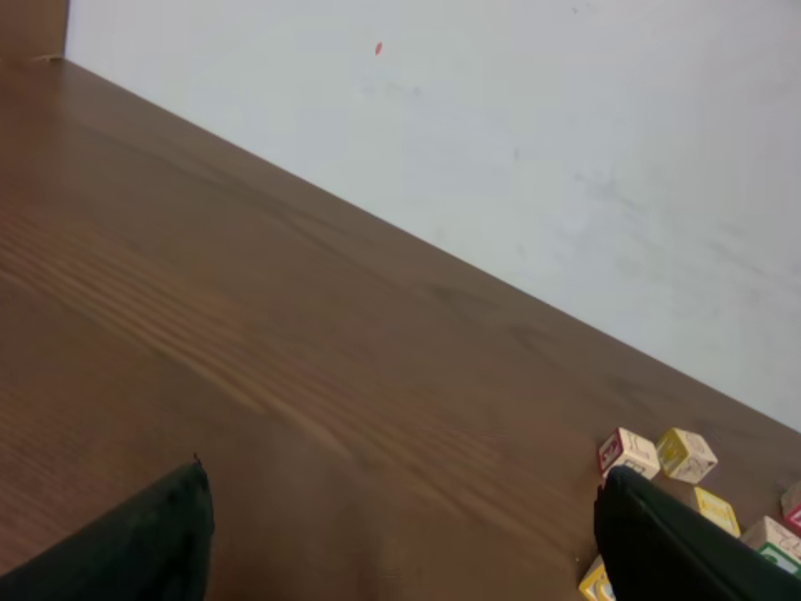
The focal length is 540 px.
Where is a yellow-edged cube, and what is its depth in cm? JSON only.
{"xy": [686, 456], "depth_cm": 42.5}
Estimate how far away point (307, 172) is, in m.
0.630
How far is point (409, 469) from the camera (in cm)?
33.4
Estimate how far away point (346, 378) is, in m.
0.380
